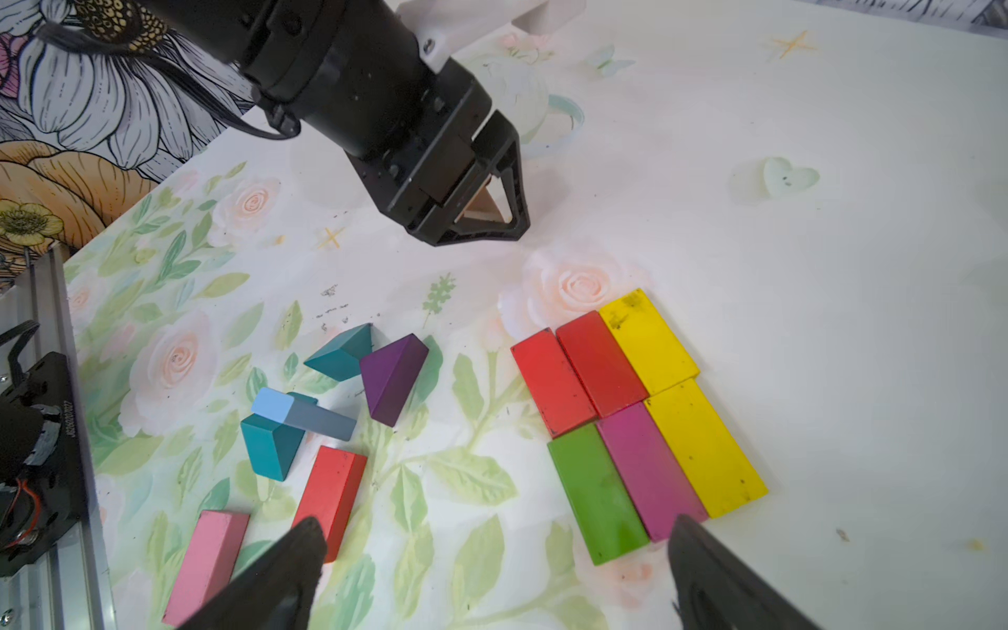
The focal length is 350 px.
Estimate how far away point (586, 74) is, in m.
0.346
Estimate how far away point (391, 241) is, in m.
0.321
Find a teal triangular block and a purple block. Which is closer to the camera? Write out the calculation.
Teal triangular block: at (337, 357), depth ≈ 24.3 cm
Purple block: at (659, 489), depth ≈ 18.0 cm
Depths: 18.0 < 24.3
Answer: purple block
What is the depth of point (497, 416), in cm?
23.2
